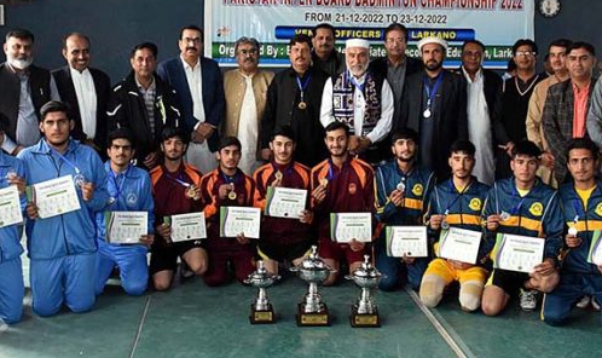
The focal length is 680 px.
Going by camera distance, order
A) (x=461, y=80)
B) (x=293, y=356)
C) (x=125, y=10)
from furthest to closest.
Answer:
(x=125, y=10) > (x=461, y=80) > (x=293, y=356)

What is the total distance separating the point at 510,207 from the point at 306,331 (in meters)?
1.57

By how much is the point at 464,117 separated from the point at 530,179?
38.3 inches

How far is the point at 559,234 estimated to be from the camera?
4.36 metres

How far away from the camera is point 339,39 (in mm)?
8264

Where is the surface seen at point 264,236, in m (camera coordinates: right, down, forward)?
(-0.27, 0.42, 5.03)

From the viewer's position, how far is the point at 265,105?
5.38 metres

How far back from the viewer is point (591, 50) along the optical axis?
15.0 feet

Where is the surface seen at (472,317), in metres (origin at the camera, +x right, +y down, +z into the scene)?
(1.06, 0.86, 4.31)

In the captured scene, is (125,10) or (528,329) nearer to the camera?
(528,329)

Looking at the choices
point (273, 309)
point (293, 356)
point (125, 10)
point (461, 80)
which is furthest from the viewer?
point (125, 10)

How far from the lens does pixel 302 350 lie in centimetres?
370

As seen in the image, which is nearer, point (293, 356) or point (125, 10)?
point (293, 356)

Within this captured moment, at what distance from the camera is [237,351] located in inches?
144

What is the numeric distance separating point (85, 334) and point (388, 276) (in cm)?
208

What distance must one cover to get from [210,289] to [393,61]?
7.48 feet

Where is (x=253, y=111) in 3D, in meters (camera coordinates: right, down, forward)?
(-0.39, -0.55, 5.49)

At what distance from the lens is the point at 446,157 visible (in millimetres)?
5285

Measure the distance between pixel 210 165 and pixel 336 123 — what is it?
1.29 metres

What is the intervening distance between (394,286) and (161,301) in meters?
1.62

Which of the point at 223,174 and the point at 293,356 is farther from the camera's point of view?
the point at 223,174

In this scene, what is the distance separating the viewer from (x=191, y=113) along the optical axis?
5.36m

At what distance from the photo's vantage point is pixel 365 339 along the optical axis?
3890 millimetres
